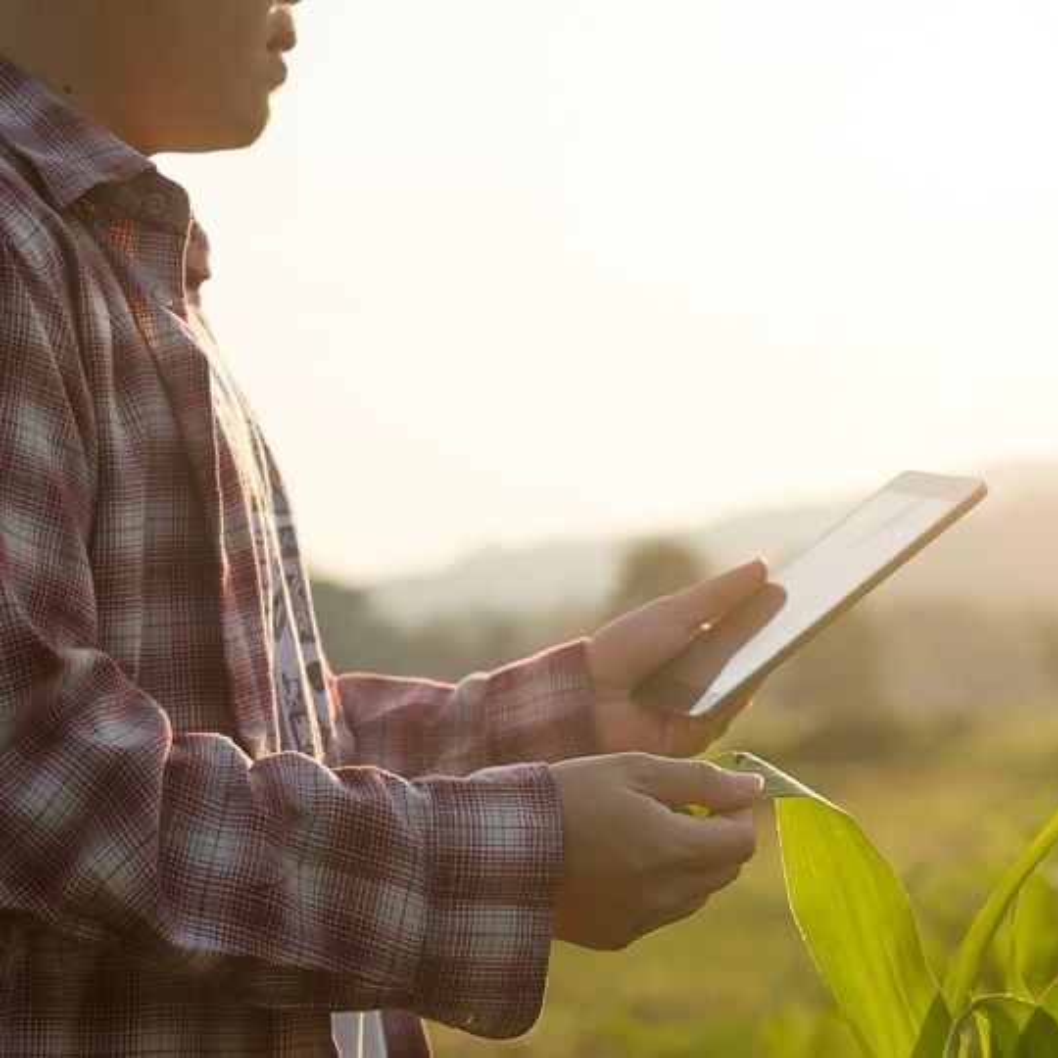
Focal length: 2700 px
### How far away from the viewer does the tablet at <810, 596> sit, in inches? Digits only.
51.9

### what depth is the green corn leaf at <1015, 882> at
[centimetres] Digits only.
111.0

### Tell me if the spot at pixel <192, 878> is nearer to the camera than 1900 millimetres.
yep

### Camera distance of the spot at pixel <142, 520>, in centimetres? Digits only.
114.5

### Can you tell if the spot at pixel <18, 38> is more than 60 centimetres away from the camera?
yep

